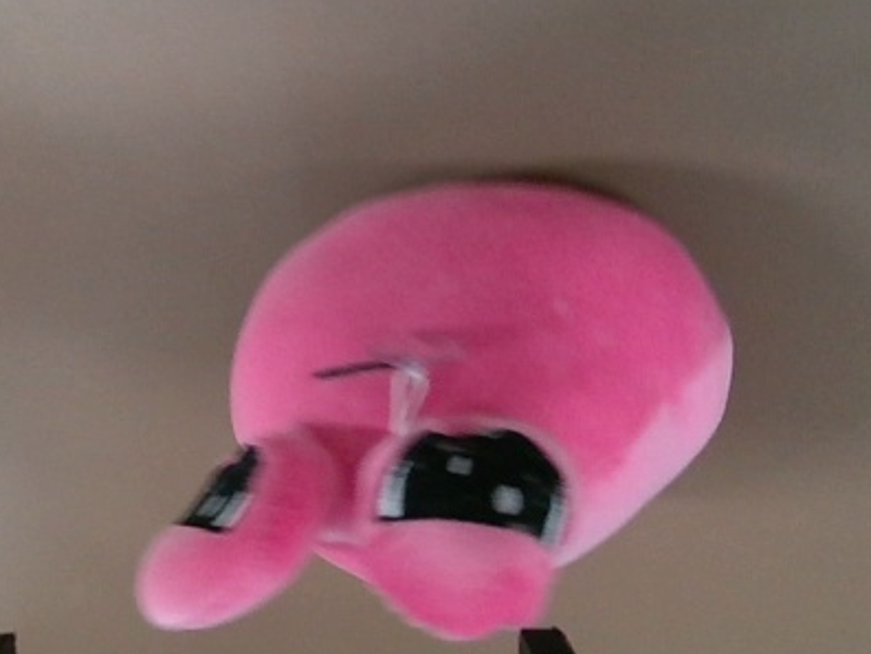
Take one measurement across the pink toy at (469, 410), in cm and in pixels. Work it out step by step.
Actual span ≈ 16.8 cm
Opposite edges: (232, 401), (718, 420)
Span in the image = √((718 - 232)² + (420 - 401)²) = 486 px
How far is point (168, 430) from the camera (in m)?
0.51
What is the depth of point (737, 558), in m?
0.39
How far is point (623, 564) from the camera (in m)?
0.42
